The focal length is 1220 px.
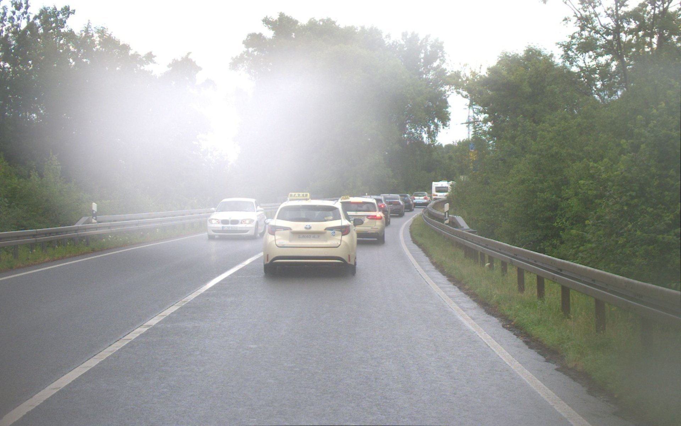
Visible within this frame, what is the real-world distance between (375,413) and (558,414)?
1.28m

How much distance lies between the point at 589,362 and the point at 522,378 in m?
0.75

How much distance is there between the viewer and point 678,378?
9.22m

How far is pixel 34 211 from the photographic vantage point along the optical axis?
102 ft

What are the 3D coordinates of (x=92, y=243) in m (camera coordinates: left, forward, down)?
(6.63, 32.77, 0.93)

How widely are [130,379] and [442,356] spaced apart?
10.1 feet

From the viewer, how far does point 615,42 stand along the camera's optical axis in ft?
125

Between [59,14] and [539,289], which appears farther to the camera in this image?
[59,14]

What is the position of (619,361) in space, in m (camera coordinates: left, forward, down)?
(-2.29, 9.90, 1.24)

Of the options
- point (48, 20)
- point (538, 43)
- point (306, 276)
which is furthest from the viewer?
point (538, 43)

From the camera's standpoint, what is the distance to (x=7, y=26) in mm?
48787

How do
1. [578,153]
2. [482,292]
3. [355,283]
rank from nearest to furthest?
[482,292] < [355,283] < [578,153]

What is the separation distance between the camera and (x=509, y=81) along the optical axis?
4706cm

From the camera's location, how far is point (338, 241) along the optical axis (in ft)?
72.6

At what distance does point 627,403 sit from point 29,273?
1592 centimetres

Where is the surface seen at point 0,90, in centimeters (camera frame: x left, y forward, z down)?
(1439, 5177, -501)

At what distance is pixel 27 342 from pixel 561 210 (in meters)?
15.4

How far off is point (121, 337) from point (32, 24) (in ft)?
131

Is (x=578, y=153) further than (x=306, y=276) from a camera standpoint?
Yes

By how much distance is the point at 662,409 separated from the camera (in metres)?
8.21

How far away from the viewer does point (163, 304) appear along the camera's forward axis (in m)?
16.9

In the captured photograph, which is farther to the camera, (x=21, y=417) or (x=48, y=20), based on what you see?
(x=48, y=20)

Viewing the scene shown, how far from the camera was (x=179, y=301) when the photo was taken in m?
17.5
